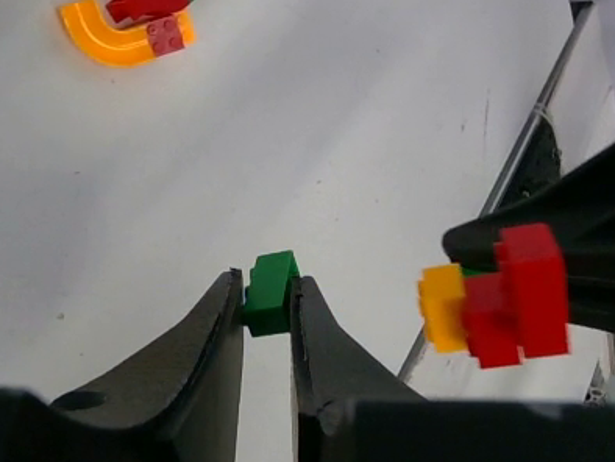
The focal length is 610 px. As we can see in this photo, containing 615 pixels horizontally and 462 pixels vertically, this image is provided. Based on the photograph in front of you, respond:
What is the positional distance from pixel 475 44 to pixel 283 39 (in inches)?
9.55

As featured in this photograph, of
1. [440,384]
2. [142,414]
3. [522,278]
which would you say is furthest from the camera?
[440,384]

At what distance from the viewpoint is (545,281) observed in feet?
0.405

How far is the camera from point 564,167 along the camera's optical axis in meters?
0.712

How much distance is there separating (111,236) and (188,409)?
0.228 m

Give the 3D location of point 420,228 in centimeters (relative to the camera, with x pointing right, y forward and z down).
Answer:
(9.2, 50.2, -0.2)

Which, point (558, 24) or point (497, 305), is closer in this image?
point (497, 305)

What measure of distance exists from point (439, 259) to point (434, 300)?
0.394 meters

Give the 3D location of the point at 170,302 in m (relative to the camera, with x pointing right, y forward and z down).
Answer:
(-0.071, 0.319, 0.037)

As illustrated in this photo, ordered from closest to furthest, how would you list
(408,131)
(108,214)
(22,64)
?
(22,64)
(108,214)
(408,131)

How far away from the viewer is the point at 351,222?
1.409 feet

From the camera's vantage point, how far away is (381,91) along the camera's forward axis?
1.422ft

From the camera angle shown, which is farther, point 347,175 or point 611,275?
point 347,175

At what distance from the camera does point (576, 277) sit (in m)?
0.152

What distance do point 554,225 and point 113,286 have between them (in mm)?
204

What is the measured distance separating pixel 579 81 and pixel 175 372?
0.742 m

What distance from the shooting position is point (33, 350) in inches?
10.42

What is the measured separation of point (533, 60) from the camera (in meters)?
0.629

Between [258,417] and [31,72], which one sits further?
[258,417]

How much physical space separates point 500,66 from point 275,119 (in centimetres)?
30.5

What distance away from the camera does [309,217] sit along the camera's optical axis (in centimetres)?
39.4

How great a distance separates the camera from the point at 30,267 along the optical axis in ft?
0.848

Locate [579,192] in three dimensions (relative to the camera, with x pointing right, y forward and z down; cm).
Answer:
(7.8, 17.5, -1.1)
